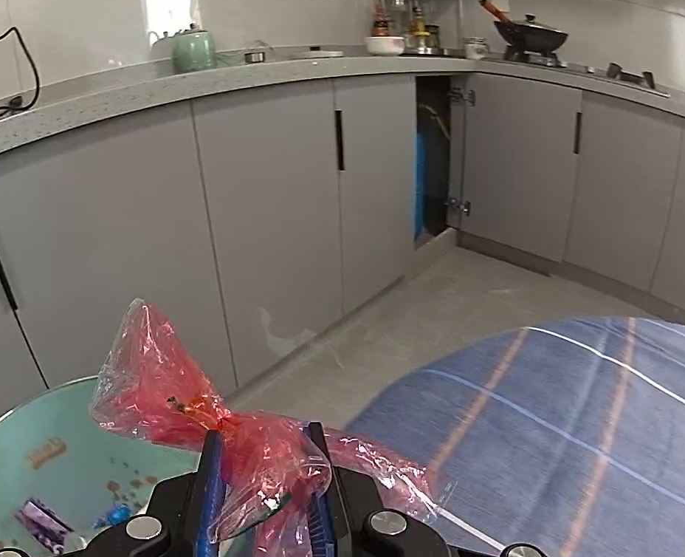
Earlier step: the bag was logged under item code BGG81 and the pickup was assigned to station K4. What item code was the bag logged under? BGG81
Of the two, the red wrapper at (264, 456) and the point at (428, 194), which one is farther back? point at (428, 194)
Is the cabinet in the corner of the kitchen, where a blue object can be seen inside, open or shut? The corner cabinet is open.
Farther one, the point at (581, 74) or the point at (579, 279)? point at (579, 279)
Which is the more distant of the point at (122, 233) and the point at (617, 176)? point at (617, 176)
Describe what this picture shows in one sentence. A gripper holds a crumpled reddish plastic bag near a teal bin and a table with a blue striped cloth, in a kitchen with grey cabinets.
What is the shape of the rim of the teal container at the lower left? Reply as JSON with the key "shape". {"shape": "round"}
Is the point at (204, 286) located more distant from the camera compared to the point at (561, 26)? No.
